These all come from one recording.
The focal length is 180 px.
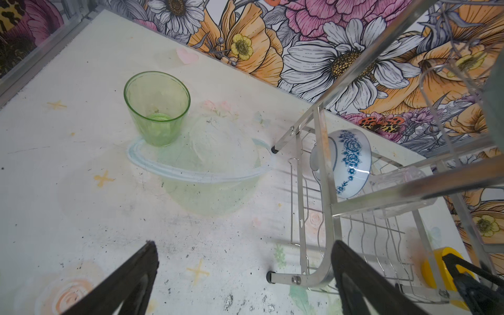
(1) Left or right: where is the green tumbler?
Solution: left
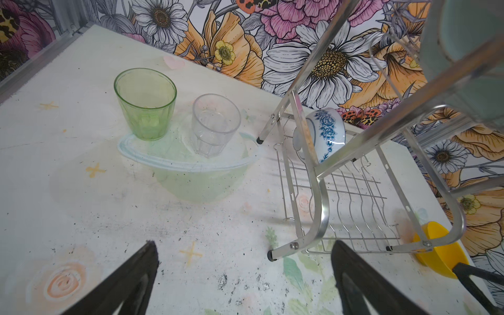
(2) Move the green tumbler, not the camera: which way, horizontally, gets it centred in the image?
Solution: right
